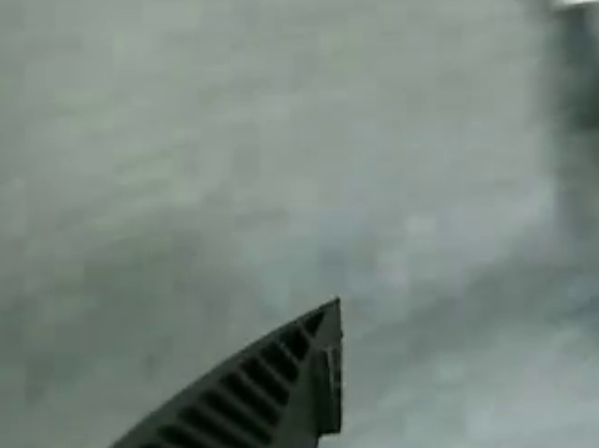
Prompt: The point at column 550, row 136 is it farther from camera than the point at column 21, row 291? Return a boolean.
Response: False

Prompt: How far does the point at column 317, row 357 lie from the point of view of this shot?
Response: About 0.122 m.

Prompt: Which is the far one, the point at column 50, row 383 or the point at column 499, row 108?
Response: The point at column 50, row 383.

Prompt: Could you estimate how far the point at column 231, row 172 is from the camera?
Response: About 0.186 m.

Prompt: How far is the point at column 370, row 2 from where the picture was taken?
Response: About 0.174 m.

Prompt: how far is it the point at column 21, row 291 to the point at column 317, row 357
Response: About 0.107 m.

